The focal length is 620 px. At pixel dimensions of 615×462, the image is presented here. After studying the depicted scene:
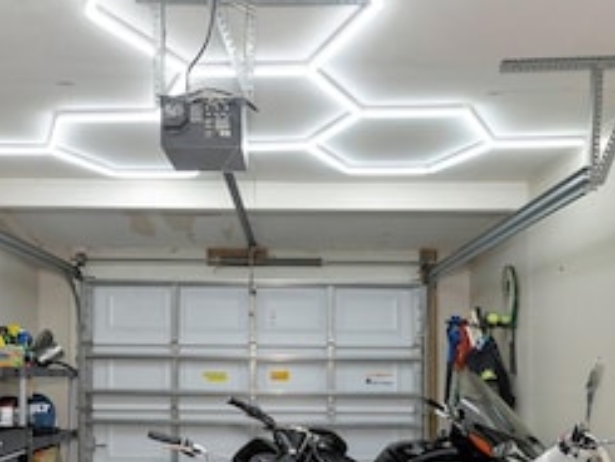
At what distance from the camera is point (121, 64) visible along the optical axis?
255 cm

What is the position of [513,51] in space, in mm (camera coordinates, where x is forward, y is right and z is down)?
(2592, 764, -662)

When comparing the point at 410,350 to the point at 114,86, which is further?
the point at 410,350

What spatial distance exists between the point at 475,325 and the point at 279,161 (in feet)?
5.65

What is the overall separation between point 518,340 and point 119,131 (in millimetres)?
2850

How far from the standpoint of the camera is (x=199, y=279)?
539 centimetres

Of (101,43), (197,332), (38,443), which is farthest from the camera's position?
(197,332)

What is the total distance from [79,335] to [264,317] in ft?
5.38

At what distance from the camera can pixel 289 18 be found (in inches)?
89.6

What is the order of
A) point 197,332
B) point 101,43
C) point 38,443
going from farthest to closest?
1. point 197,332
2. point 38,443
3. point 101,43

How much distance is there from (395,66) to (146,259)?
344 centimetres

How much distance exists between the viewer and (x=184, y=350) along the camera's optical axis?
5.19 metres

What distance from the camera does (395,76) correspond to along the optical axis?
2795 millimetres

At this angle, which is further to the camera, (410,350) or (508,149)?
(410,350)

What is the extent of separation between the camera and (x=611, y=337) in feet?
10.1

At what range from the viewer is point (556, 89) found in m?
3.01

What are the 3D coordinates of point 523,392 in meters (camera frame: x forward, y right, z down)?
(4.03, 1.35, 1.06)

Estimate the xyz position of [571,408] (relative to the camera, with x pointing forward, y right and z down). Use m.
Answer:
(3.39, 1.38, 0.97)

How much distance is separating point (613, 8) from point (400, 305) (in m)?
3.49

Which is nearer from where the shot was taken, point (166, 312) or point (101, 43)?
point (101, 43)

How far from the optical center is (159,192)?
409 cm

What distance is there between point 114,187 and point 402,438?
3.15 metres

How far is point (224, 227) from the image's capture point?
4.93 metres
